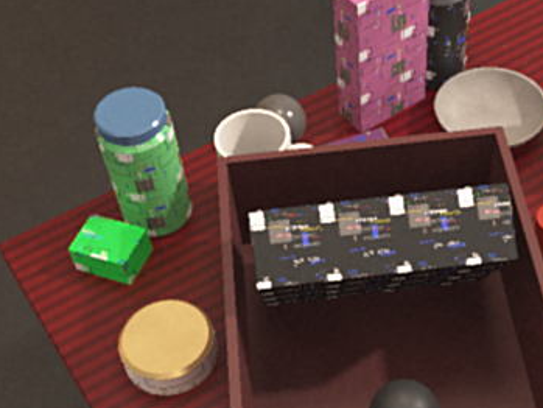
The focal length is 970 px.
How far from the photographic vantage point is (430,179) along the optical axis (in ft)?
2.99

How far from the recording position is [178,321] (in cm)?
87.2

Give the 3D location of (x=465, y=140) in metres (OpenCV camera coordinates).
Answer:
(0.176, -0.057, 0.876)

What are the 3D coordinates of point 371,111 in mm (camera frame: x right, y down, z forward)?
(107, -98, 1040)

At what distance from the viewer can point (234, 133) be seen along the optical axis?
959 mm

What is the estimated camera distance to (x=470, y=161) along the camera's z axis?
2.941 ft

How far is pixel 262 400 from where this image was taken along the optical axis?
0.85 m

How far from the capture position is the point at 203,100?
231.8cm

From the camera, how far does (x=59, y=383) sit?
1841 mm

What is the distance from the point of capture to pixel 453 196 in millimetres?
752

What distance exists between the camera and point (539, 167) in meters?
1.00
